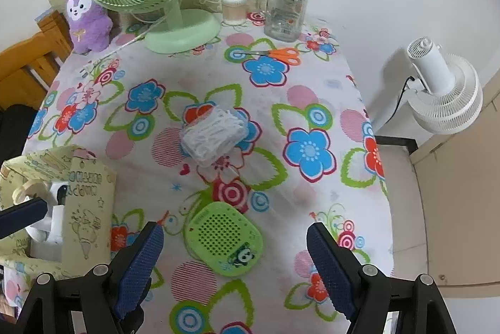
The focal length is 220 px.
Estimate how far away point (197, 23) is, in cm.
39.7
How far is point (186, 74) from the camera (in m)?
0.362
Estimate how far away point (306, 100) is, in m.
0.334
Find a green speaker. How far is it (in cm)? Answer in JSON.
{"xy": [225, 242], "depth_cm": 25.0}
